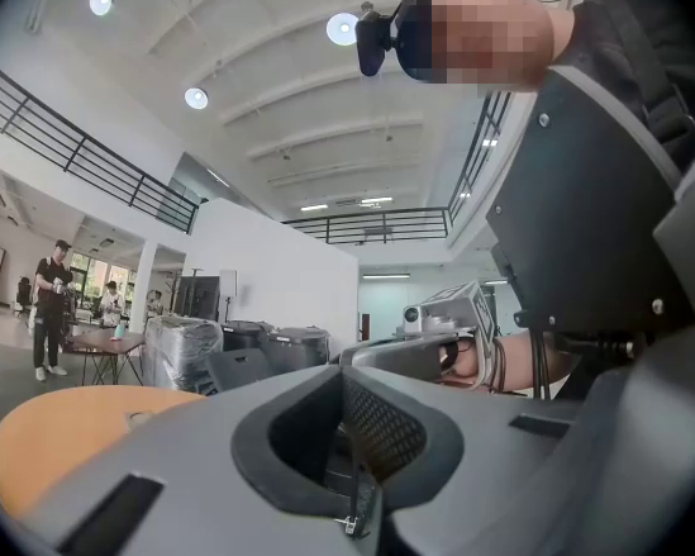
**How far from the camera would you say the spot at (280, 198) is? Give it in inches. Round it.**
Around 311 in.

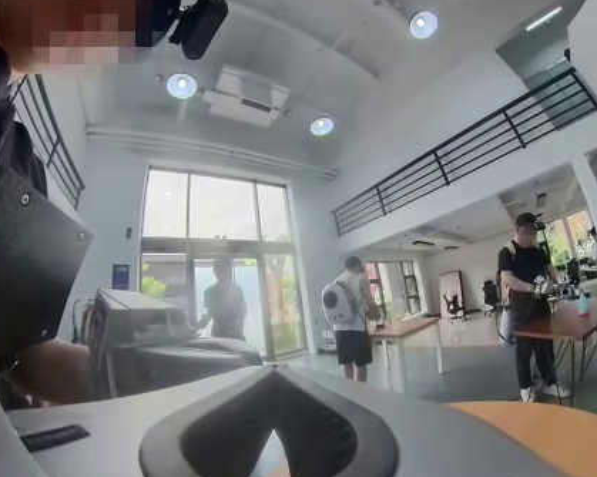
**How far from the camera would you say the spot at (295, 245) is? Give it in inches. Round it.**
Around 241 in.

